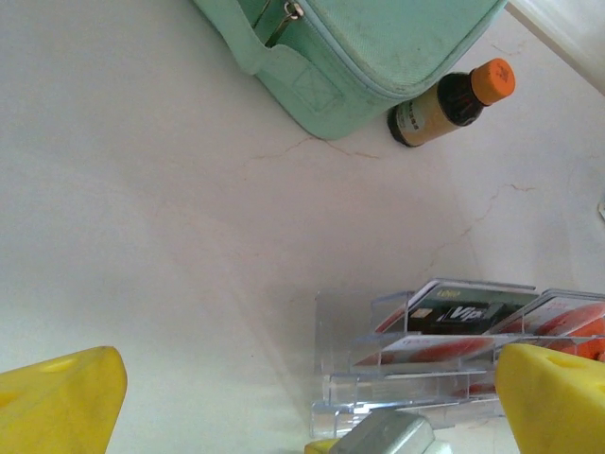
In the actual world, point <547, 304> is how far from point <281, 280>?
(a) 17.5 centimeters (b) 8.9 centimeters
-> a
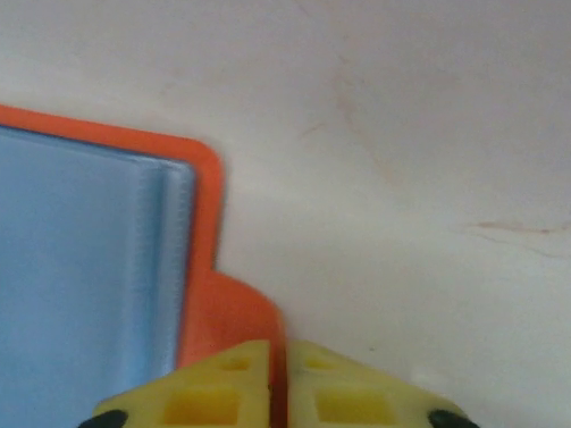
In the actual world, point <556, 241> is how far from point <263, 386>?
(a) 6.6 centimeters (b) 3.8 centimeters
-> a
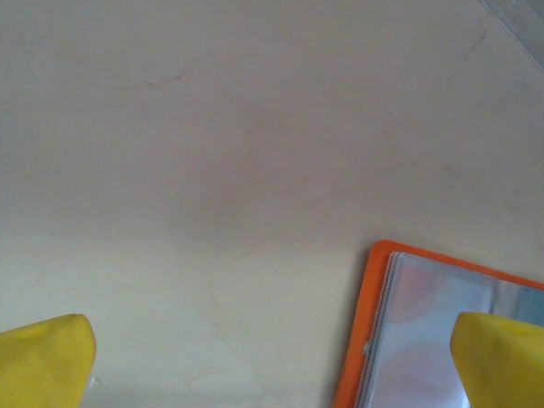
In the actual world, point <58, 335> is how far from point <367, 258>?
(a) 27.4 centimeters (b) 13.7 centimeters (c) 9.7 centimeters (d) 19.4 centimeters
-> b
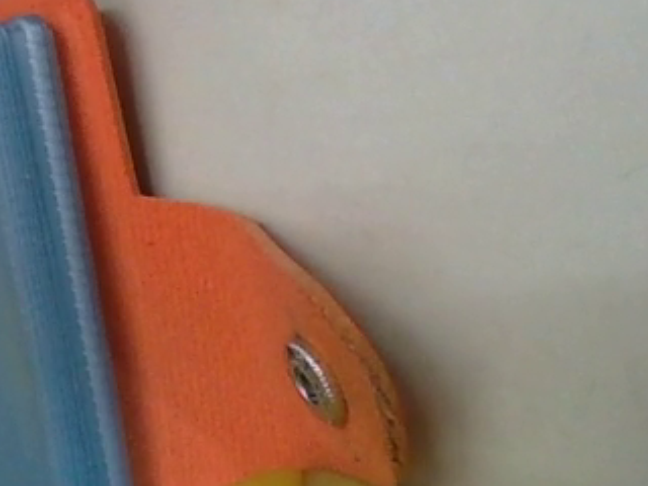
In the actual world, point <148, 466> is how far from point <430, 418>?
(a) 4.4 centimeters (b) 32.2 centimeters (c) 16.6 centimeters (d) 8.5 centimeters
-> a
